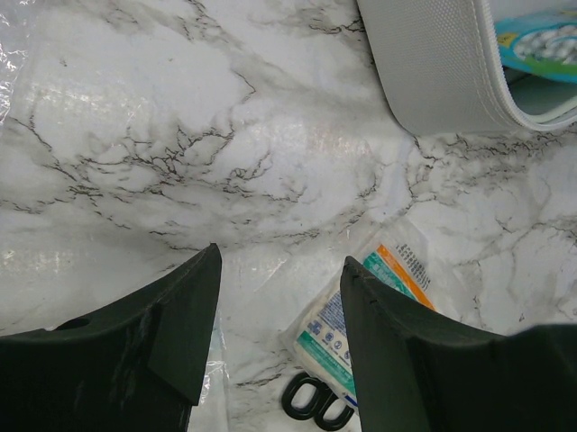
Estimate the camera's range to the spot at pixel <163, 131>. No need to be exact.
about 0.18 metres

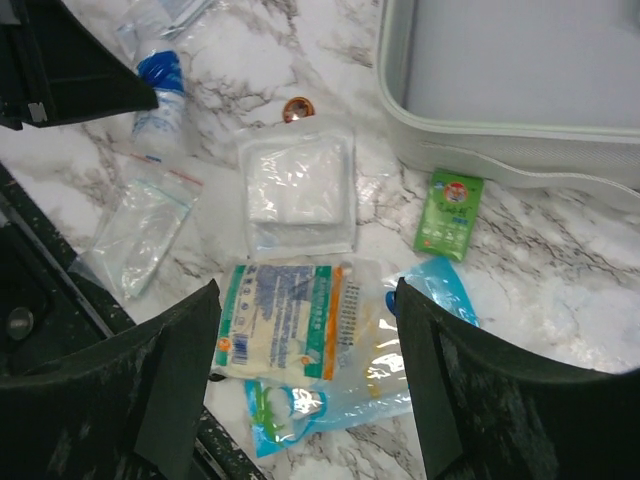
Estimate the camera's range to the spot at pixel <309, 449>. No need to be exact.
about 0.29 metres

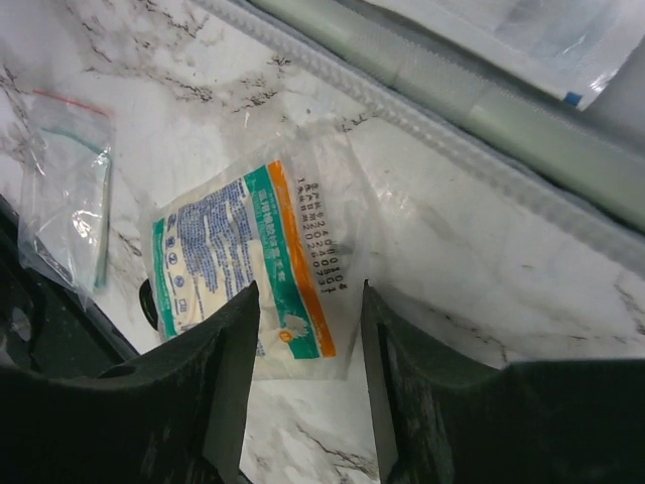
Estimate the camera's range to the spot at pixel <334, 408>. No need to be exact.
about 0.17 metres

